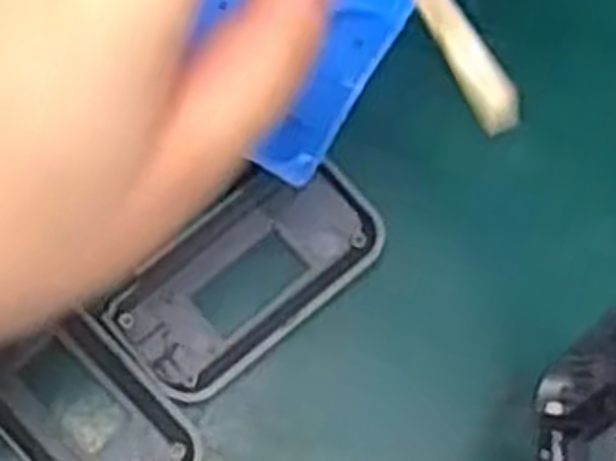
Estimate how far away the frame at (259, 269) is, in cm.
34.0
